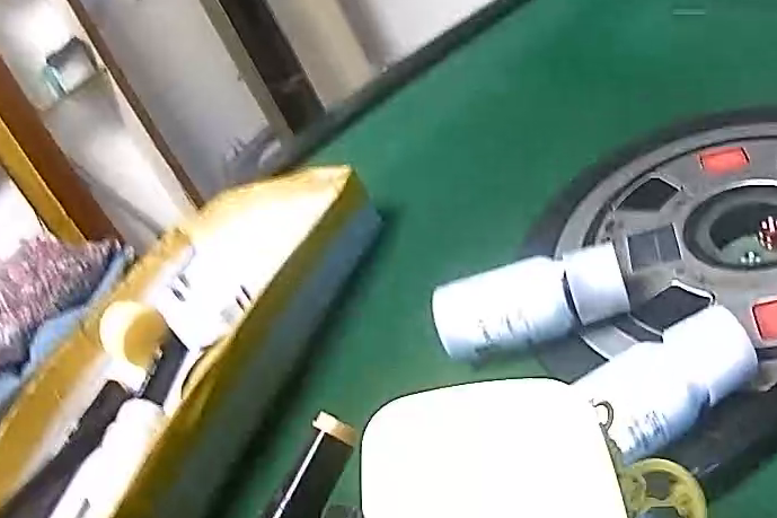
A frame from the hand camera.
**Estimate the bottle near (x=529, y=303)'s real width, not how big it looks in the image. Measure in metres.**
0.033 meters

